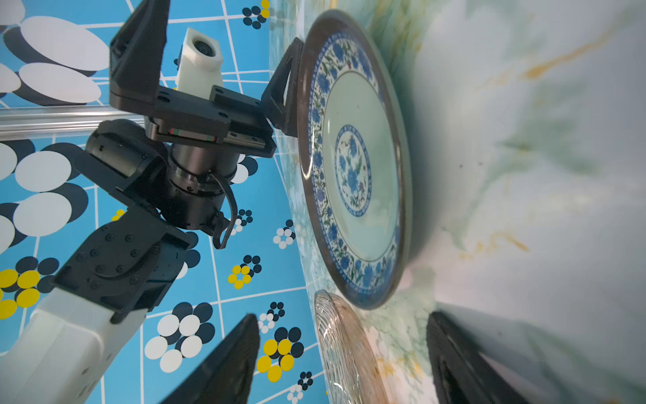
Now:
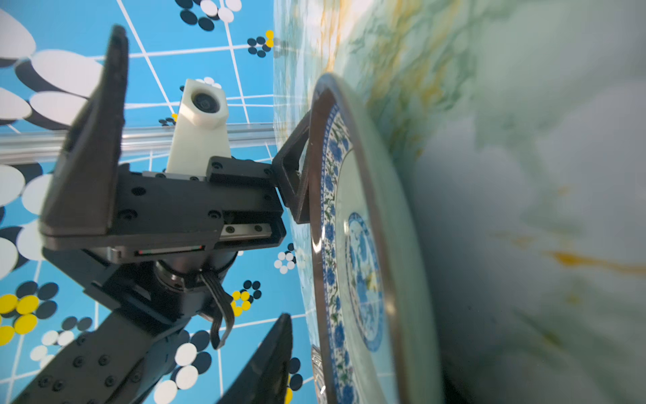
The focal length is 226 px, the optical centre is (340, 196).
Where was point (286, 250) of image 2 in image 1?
[284, 227]
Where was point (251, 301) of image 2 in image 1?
[252, 275]
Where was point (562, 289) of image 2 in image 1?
[531, 99]
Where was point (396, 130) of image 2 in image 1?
[398, 37]
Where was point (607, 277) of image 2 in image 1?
[562, 69]
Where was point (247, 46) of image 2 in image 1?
[242, 17]
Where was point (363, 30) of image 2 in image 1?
out of view
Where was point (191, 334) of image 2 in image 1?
[194, 306]
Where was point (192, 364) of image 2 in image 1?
[196, 334]
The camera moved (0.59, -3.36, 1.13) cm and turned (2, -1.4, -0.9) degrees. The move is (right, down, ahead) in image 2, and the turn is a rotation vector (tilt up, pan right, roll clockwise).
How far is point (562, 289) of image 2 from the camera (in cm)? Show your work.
Match in image 1: (531, 99)
Lens distortion: small
Corrected for the turn = (531, 99) rotated by (-2, 1.4, 0.9) degrees = (539, 109)
Disparity in y = 109 - 289 = -180 px
Pixels from centre = 109 - 196 = -87 px
Depth = (focal length * move down - pixels from centre * move ahead) / disparity = (226 * (-3.36) - (-87) * 1.13) / (-180) = (-759.36 - (-98.31)) / (-180) = -661.05 / (-180) = 3.7 cm
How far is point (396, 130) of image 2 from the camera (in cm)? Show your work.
Match in image 1: (398, 37)
Lens distortion: small, but non-square pixels can throw off triangulation
Estimated depth: about 7.9 cm
